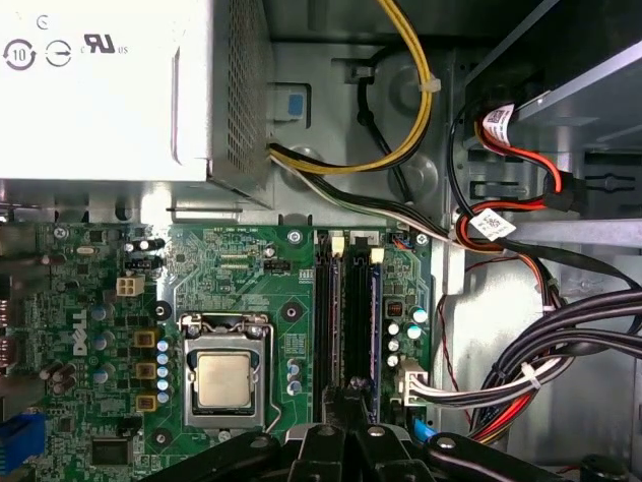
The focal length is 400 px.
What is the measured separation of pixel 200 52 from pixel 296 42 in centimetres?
17.3

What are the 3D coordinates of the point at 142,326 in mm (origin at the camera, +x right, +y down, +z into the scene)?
(-103, 50, 230)

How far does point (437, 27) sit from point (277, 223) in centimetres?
13.8

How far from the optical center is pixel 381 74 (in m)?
0.243

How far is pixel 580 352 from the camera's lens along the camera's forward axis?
0.175 metres

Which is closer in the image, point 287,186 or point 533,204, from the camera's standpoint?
point 533,204

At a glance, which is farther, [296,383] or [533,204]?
[296,383]

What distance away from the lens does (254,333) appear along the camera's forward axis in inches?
9.11

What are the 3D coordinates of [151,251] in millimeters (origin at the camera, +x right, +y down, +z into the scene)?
(-97, 6, 230)

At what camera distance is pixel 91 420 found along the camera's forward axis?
0.760ft

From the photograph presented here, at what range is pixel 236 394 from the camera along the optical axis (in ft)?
0.749

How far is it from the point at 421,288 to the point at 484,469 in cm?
14.7

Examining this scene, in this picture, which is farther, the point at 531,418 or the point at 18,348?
the point at 531,418

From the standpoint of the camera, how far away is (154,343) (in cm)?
22.5

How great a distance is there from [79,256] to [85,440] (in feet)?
0.356

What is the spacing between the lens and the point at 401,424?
0.228 m

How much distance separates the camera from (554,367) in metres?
0.179

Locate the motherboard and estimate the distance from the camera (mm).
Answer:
[248,293], 233 mm
